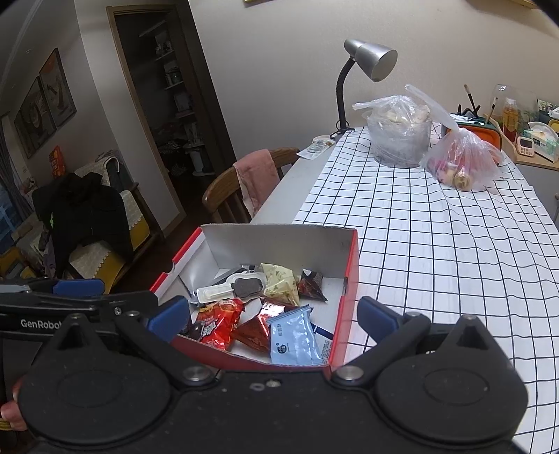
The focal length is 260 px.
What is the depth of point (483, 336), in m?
0.063
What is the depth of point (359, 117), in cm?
96.8
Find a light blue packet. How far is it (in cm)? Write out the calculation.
Location: (295, 337)
Edge pixels: (269, 347), (315, 334)
Span in the image = √((315 − 269)² + (347 − 334)²) = 48 px
Real span ≈ 5.7 cm
Depth = focal length × real span / span in the image = 260 × 5.7 / 48 = 30.9 cm
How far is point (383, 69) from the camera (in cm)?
64.9
